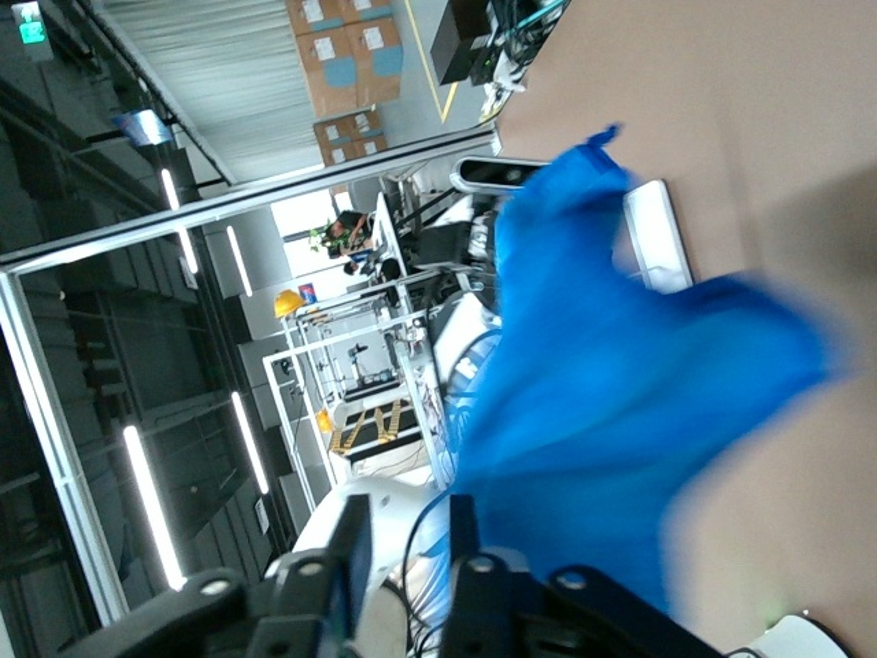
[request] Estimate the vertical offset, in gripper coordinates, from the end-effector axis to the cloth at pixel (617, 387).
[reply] up 3.8 cm
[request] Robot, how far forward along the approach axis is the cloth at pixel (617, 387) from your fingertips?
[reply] 2.2 cm
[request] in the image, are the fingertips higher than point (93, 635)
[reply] yes
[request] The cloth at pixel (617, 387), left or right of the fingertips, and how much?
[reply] right 7.1 cm
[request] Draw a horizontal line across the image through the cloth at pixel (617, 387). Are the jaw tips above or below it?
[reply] below
